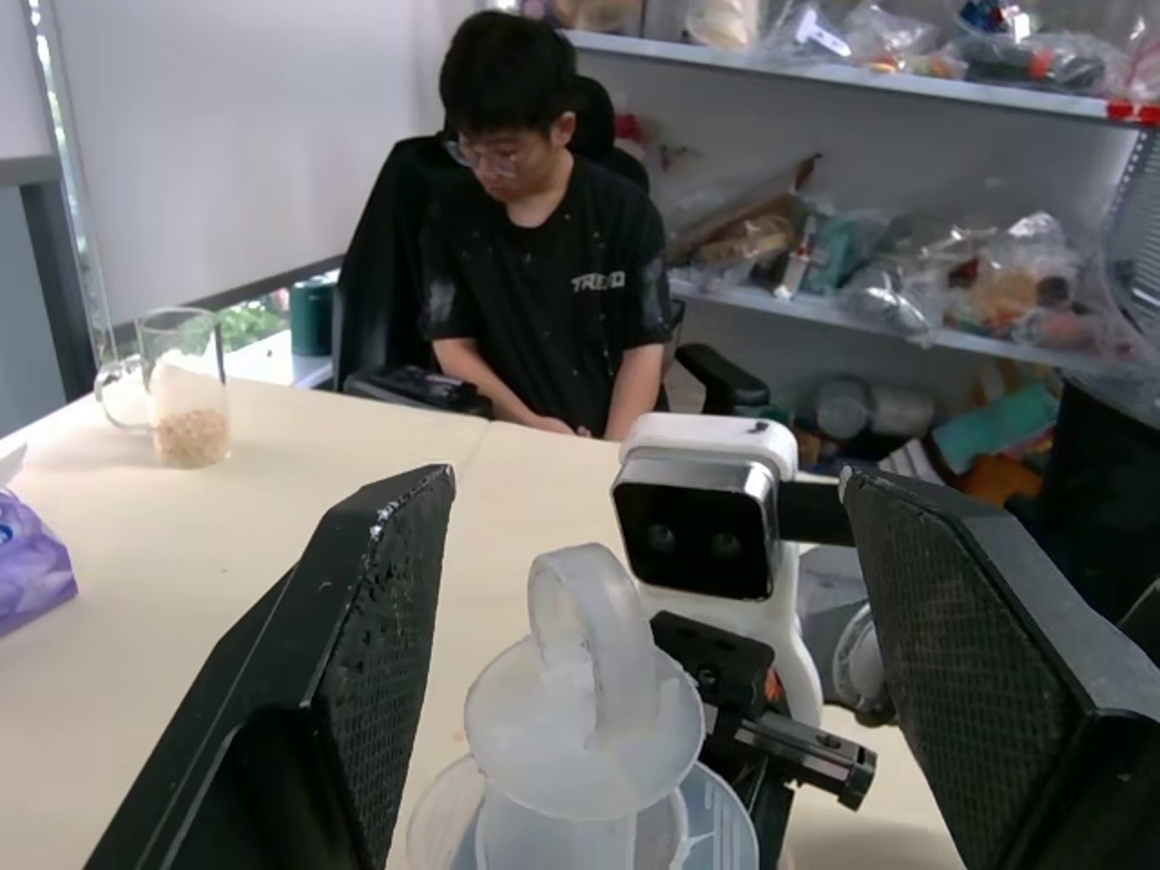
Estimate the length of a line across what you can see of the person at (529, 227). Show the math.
Actual span ≈ 38.7 cm
Edge pixels: (423, 227), (662, 227)
Apparent span = 662 - 423 = 239 px
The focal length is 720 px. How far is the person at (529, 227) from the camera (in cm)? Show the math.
Depth = focal length * actual span / apparent span = 720 * 38.7 / 239 = 116.6 cm
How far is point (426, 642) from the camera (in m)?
0.091
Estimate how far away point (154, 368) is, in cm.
55.9
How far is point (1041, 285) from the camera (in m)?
1.418
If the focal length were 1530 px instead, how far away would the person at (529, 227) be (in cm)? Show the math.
Depth = focal length * actual span / apparent span = 1530 * 38.7 / 239 = 247.7 cm
